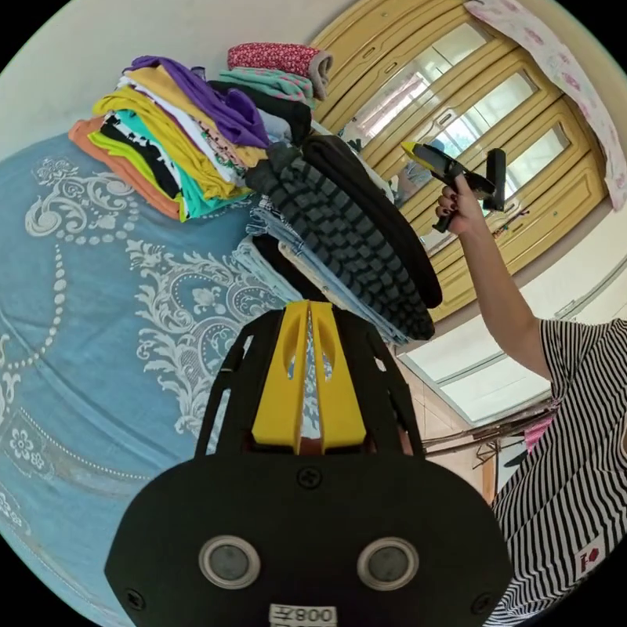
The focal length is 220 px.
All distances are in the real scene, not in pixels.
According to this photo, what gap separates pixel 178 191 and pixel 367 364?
43.2 cm

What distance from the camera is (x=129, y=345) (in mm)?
219

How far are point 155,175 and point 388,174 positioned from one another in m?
1.170

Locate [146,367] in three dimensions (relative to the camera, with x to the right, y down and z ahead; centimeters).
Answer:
(-20.6, 6.6, 22.1)

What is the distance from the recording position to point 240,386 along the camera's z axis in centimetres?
7.6

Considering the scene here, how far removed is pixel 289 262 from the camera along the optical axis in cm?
39.8

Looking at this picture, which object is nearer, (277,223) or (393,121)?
(277,223)

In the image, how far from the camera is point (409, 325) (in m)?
0.410

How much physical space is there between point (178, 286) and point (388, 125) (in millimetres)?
1269

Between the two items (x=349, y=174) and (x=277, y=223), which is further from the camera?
(x=277, y=223)

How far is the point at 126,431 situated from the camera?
0.551 ft

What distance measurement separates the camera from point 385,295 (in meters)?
0.365

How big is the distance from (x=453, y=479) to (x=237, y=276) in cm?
41.3

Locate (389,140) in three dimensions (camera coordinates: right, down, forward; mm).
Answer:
(409, -925, 934)

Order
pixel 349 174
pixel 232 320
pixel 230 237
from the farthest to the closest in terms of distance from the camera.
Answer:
pixel 230 237, pixel 232 320, pixel 349 174

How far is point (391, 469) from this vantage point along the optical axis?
0.157ft

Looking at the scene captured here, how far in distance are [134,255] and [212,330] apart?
0.600 feet

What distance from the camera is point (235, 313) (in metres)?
0.353

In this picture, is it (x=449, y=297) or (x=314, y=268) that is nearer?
(x=314, y=268)

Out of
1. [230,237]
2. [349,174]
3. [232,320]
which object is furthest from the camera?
[230,237]

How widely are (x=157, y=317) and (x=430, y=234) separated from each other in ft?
4.947

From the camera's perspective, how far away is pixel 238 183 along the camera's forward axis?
34.6 centimetres

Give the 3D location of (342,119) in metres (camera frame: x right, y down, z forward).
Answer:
(0.153, -1.007, 0.884)
